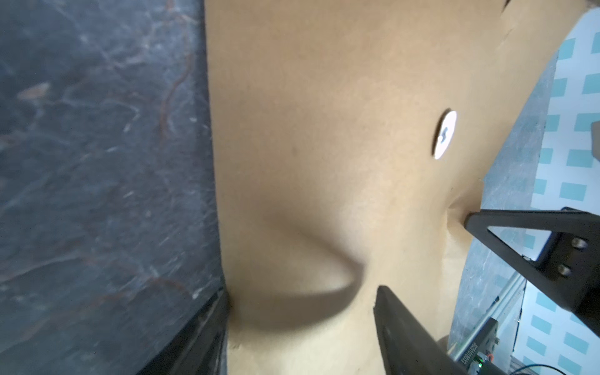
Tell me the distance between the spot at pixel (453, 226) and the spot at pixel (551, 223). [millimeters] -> 60 millimeters or so.
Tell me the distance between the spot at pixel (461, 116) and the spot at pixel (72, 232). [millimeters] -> 213 millimeters or so.
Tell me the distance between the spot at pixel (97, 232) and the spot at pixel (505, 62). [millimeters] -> 285 millimeters or so.
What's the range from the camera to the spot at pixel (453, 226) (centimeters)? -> Around 18.8 centimeters.
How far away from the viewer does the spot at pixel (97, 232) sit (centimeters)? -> That's 6.9 centimeters.
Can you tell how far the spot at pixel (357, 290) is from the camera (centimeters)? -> Roughly 13.4 centimeters.
